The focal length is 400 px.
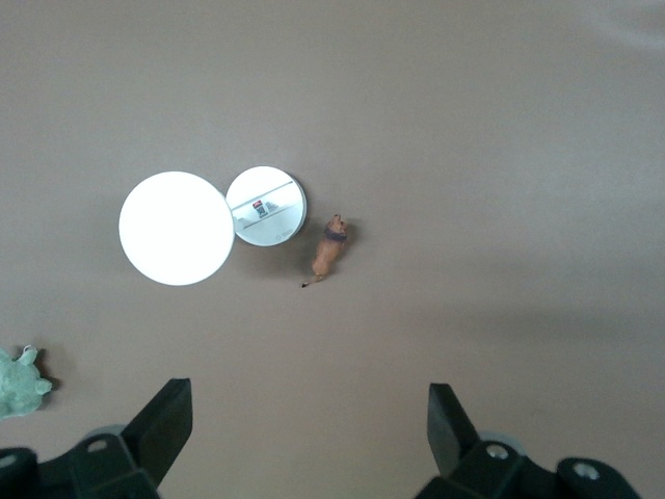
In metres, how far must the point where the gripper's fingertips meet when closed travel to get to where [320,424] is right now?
0.543

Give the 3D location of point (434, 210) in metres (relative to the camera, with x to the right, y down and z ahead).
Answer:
(0.150, -0.066, 0.612)

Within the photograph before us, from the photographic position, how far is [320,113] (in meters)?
0.607

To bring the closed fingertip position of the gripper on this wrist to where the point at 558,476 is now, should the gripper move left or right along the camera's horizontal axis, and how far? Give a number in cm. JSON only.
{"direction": "right", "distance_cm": 6.5}

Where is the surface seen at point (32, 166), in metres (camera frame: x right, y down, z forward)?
(-0.491, -0.141, 0.647)

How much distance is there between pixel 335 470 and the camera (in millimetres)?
669

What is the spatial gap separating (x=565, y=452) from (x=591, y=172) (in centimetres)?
44.1

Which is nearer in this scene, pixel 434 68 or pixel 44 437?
pixel 434 68

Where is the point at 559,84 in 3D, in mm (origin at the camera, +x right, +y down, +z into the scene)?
(325, -246, 580)

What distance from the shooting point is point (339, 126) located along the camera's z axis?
1.994 ft

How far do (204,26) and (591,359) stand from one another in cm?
78.4

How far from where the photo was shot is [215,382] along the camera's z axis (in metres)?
0.667

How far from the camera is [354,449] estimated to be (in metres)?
0.662

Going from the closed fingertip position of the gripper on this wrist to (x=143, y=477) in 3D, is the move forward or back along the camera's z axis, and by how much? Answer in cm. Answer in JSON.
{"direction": "back", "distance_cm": 7.7}

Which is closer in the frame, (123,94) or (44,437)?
(123,94)

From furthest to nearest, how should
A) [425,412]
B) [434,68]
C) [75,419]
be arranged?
[75,419], [425,412], [434,68]

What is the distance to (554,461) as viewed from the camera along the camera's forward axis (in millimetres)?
639

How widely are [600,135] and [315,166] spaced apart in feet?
1.381

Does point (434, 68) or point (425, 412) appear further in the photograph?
point (425, 412)

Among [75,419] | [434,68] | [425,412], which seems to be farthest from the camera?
[75,419]

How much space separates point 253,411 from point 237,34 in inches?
23.44

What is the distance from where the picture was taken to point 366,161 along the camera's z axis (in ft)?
2.005

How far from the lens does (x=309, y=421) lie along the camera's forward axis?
0.662m

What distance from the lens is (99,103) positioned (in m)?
0.628

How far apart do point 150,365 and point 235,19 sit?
22.36 inches

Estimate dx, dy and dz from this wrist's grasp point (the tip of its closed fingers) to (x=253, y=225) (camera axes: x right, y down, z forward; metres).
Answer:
(-0.113, -0.105, 0.439)

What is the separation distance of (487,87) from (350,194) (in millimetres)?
254
